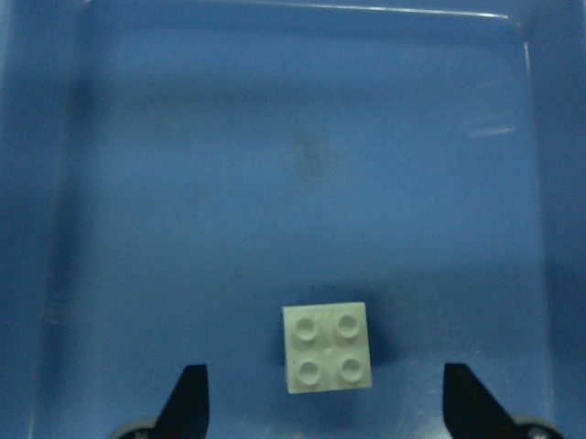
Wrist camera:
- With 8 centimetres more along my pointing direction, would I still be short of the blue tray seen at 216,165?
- nope
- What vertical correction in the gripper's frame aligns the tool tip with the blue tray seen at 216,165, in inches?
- You'd move 3 inches up.
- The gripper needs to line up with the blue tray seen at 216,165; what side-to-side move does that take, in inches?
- Roughly 2 inches to the left.
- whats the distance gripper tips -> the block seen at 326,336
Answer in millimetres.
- 15 millimetres, roughly.
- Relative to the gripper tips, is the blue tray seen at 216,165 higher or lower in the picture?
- In the picture, the blue tray seen at 216,165 appears higher than the gripper tips.
